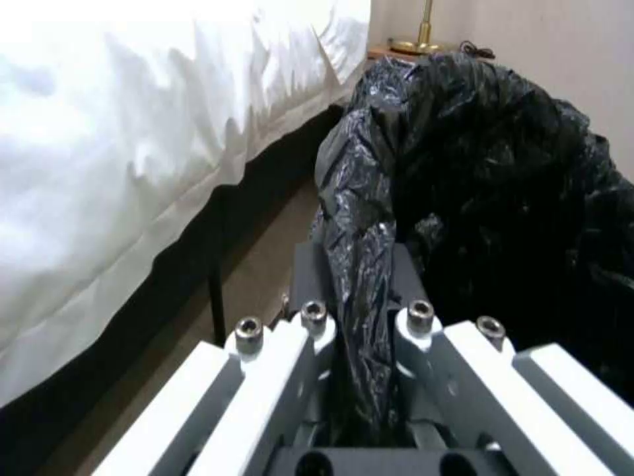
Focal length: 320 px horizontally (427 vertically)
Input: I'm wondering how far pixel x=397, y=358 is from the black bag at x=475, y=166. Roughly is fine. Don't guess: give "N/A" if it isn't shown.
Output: My estimate is 11 centimeters.
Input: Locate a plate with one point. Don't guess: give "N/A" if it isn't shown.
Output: N/A
